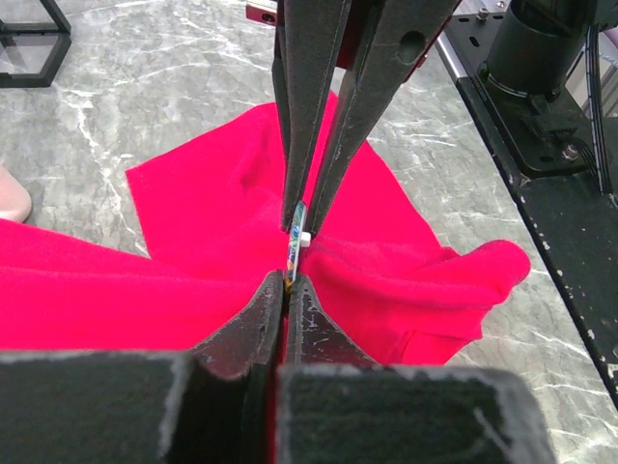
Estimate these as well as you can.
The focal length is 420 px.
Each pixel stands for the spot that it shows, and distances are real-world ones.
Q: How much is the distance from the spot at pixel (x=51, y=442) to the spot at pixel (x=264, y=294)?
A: 8.8 centimetres
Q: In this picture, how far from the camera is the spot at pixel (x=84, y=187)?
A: 30.6 centimetres
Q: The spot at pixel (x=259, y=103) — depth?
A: 35.4 centimetres
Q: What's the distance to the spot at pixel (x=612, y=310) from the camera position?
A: 25.2 centimetres
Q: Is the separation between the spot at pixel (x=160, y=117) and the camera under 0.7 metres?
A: Yes
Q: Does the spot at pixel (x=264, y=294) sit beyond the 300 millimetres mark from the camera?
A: No
